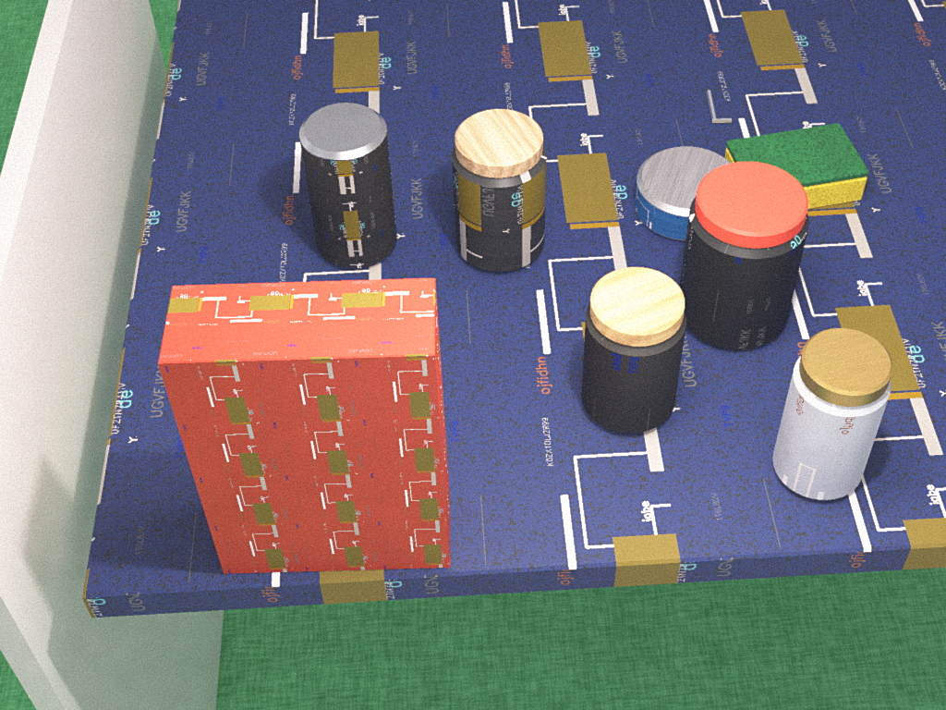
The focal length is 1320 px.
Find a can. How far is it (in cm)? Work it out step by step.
Position in the image: (349, 184)
Endpoints: (339, 104), (358, 268)
Size in the image = √((358 - 339)² + (268 - 104)²) = 165 px
Physical size ≈ 13.2 cm
Depth = focal length × physical size / size in the image = 1320 × 13.2 / 165 = 105.6 cm
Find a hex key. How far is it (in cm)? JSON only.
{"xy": [713, 113], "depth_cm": 117.6}
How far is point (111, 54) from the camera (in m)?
1.22
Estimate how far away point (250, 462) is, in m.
0.79
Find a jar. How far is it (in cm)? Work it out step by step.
Position in the image: (499, 189)
Endpoints: (499, 109), (499, 271)
Size in the image = 271 - 109 = 162 px
Physical size ≈ 12.7 cm
Depth = focal length × physical size / size in the image = 1320 × 12.7 / 162 = 103.5 cm
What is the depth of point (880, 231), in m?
1.08
